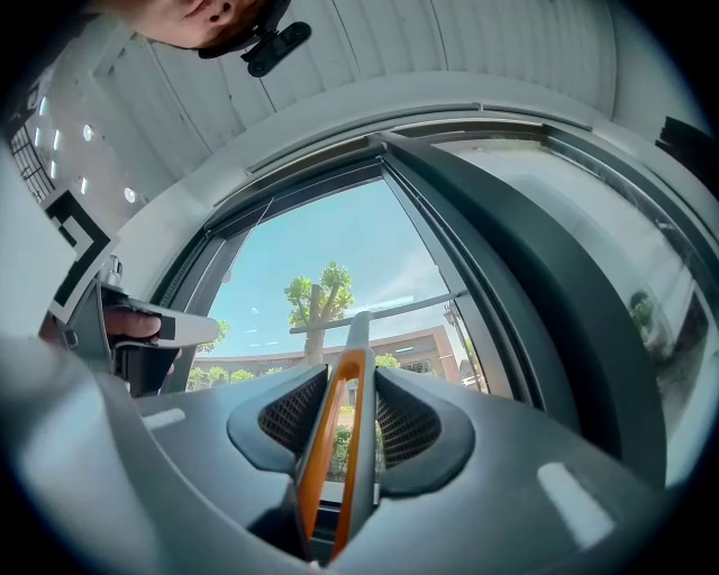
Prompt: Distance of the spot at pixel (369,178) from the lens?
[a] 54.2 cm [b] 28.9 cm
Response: a

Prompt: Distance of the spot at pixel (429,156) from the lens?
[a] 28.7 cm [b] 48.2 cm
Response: a

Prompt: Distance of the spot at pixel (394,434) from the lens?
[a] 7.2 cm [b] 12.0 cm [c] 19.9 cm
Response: a

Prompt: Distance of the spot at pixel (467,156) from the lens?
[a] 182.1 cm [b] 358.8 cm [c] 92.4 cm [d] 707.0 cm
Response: c

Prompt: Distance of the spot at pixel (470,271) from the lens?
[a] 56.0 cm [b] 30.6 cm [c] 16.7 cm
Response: c

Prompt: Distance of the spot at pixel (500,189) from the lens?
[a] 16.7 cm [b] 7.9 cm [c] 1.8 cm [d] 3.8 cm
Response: a

